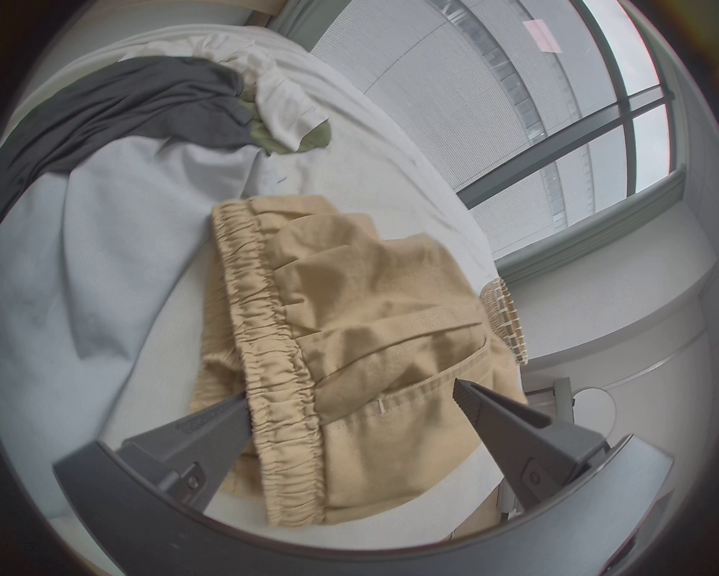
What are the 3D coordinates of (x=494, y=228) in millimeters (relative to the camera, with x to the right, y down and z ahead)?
(1089, -477, 1312)

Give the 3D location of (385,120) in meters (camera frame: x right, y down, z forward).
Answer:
(0.110, -0.680, 0.632)

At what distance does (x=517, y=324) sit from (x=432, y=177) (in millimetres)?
663

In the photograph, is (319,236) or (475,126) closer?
(319,236)

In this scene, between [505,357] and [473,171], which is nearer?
[505,357]

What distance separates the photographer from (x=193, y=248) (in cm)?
10.4

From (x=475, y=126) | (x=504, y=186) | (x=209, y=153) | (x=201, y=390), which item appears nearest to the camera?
(x=201, y=390)

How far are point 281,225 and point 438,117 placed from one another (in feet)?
4.244

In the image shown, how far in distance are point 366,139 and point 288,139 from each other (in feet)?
0.859

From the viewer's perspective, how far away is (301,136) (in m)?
0.224

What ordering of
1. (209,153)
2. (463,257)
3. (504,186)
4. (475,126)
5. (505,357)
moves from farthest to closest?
(504,186) > (475,126) > (463,257) > (505,357) > (209,153)

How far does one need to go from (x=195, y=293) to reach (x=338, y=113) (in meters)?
0.482

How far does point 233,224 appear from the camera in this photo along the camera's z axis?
0.108 metres

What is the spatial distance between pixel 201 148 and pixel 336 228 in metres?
0.136

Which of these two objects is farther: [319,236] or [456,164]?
[456,164]

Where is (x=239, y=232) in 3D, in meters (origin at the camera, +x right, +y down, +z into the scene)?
(-0.074, -0.035, 0.107)

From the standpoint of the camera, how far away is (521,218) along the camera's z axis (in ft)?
3.875

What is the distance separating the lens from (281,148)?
209 millimetres

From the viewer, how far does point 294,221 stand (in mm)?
119

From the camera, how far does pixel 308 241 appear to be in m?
0.116

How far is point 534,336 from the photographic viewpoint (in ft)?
4.327

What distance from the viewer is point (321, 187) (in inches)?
9.05

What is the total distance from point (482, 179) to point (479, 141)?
10.86 inches
